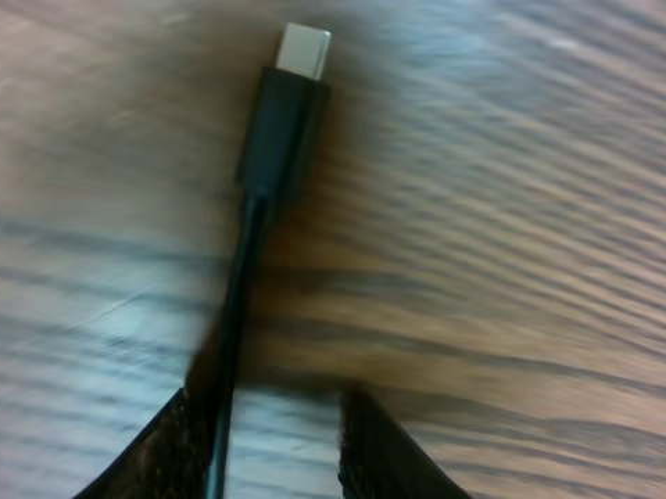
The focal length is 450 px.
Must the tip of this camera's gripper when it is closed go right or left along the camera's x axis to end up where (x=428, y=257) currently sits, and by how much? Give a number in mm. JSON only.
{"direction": "right", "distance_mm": 28}

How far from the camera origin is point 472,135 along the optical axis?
8.1 cm

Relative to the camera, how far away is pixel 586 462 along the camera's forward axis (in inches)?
4.14

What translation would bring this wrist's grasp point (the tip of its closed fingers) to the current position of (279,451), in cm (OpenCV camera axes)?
(-0.2, 1.0, 0.5)

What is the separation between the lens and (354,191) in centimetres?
8.2

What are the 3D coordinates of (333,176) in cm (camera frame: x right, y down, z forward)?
(0.0, -1.3, 8.1)

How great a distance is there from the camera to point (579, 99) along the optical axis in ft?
0.26

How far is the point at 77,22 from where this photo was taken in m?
0.07

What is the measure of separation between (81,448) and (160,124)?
0.247 ft

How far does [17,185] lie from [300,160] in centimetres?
5.3

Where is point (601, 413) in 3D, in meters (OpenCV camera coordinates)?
(0.057, 0.035, 0.101)

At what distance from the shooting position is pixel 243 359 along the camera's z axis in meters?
0.09

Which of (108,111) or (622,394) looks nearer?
(108,111)

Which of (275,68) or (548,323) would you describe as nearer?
(275,68)

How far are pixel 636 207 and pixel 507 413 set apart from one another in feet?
0.16

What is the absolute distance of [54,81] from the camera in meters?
0.07

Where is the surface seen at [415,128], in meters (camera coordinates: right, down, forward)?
(0.014, -0.021, 0.080)

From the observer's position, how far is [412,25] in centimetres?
7.5

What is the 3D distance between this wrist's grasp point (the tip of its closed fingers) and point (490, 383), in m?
0.04

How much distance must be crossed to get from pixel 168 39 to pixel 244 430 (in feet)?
0.26

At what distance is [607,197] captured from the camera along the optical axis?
0.09m

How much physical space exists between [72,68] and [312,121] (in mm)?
42

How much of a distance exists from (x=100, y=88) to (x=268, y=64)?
0.097 ft
